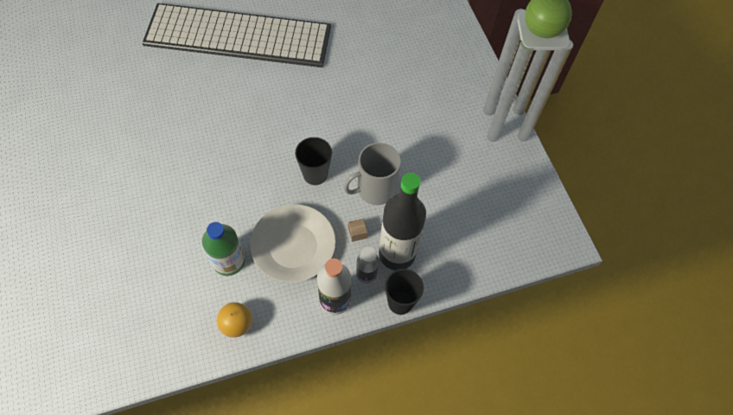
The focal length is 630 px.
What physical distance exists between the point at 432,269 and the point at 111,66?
88.5cm

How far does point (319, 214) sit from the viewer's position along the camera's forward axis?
129.1 cm

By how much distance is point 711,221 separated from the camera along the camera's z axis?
2390 mm

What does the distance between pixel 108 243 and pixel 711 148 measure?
232.0 cm

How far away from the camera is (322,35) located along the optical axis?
1.515m

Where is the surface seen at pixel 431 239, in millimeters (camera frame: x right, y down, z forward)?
(135, 65, 1298)

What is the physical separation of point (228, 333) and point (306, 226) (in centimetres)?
27.2

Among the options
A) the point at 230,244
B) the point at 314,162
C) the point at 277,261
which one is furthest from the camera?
the point at 314,162

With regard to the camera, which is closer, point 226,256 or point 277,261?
point 226,256

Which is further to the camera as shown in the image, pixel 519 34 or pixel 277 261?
pixel 277 261

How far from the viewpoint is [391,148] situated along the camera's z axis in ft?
4.150

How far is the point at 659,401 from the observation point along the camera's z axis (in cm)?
207.9

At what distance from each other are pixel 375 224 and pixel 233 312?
343mm

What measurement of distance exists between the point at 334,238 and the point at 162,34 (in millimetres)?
677

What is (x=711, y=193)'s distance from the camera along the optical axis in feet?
8.026

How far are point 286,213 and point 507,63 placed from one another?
546 mm

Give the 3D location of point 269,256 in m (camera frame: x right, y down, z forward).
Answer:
(-0.195, 0.098, 1.263)

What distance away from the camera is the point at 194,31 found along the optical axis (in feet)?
4.947

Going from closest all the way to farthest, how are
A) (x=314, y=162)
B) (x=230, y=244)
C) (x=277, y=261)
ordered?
(x=230, y=244), (x=277, y=261), (x=314, y=162)

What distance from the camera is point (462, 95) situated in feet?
4.814

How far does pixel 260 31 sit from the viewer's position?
151.4cm

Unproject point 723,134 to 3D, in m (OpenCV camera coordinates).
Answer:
(1.462, -0.299, 2.574)
